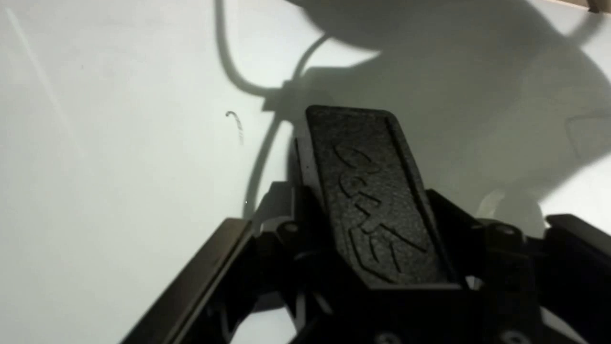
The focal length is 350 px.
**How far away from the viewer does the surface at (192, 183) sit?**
7.4 inches

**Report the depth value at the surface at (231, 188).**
7.5 inches

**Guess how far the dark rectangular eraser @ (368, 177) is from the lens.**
5.7 inches

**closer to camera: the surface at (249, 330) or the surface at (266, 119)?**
the surface at (249, 330)

